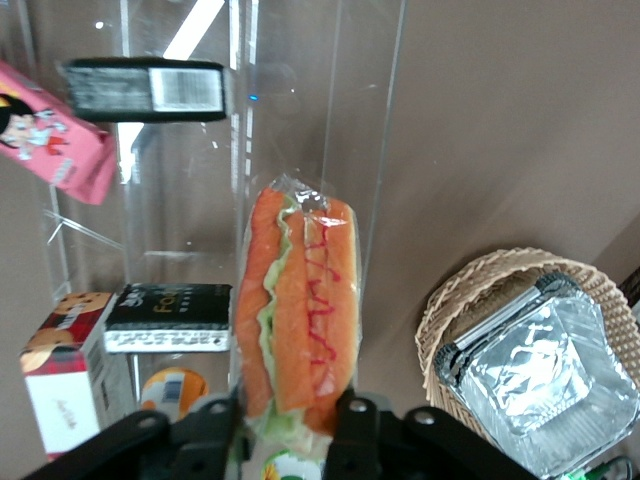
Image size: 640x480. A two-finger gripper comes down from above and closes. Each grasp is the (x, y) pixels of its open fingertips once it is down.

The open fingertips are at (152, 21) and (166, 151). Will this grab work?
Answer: Yes

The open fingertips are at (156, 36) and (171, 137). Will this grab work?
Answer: Yes

